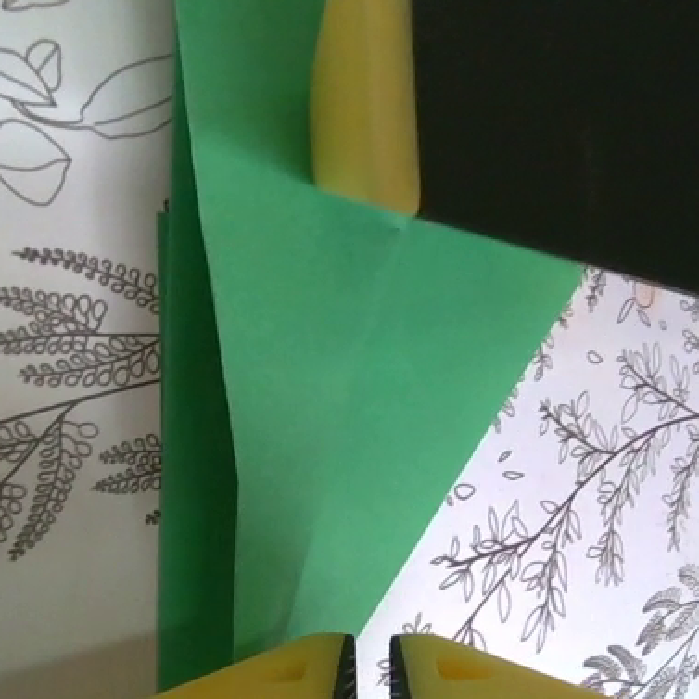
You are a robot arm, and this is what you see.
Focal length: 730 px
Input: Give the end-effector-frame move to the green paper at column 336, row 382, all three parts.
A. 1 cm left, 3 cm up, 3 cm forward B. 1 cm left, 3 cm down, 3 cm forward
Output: A.
